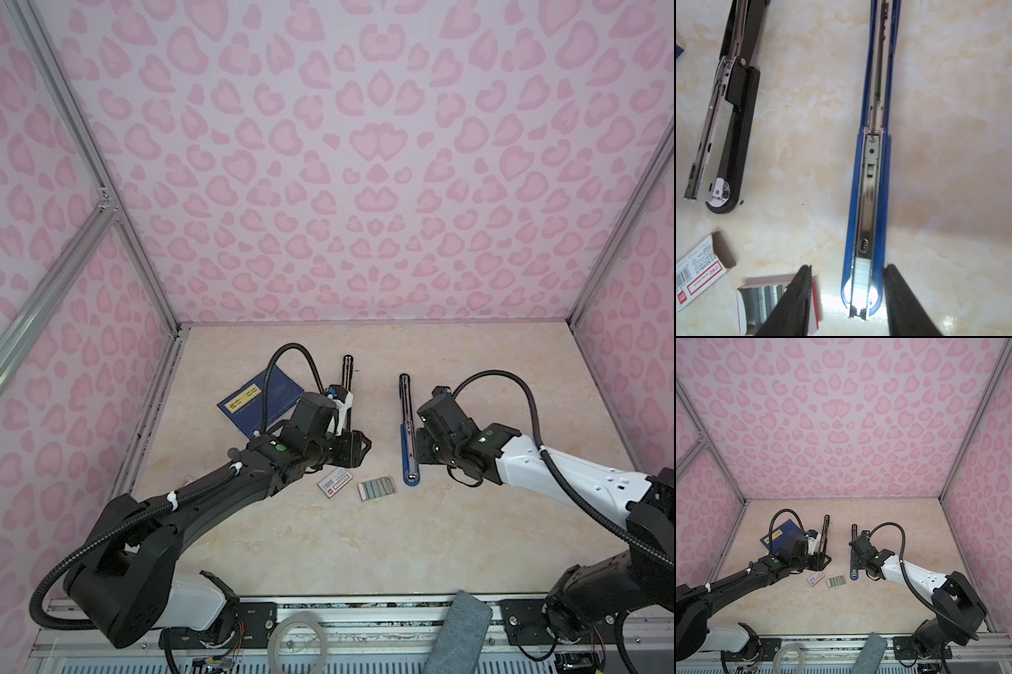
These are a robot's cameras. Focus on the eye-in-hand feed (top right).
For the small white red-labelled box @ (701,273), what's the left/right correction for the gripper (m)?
Probably 0.14 m to the left.
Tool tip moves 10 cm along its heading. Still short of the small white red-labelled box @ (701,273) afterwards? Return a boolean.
False
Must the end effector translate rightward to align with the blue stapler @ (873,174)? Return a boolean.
True
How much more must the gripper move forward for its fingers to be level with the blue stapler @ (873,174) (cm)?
7 cm from the fingertips.
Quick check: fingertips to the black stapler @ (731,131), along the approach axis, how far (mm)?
133 mm along the approach axis.
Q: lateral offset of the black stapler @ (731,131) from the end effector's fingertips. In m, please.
Close to 0.12 m to the left.
